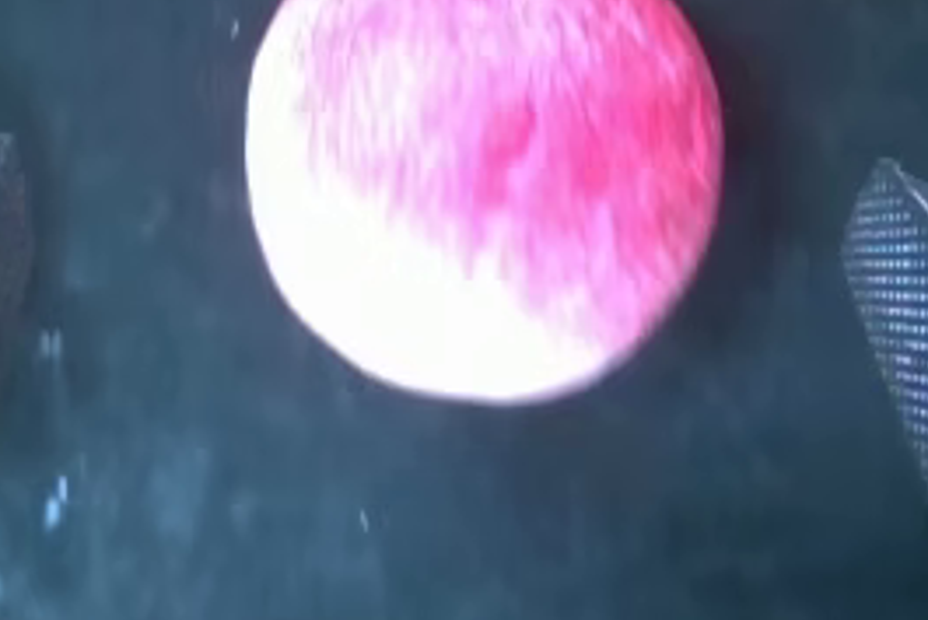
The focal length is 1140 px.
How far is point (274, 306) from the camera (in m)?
0.209
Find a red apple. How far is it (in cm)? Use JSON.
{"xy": [481, 120], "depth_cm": 13.2}
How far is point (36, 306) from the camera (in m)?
0.220
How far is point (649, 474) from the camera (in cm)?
20.4
